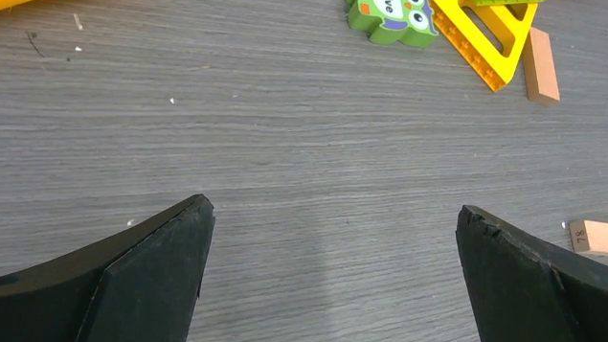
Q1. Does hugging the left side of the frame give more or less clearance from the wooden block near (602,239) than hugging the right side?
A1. more

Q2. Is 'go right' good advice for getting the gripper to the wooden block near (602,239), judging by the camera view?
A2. yes

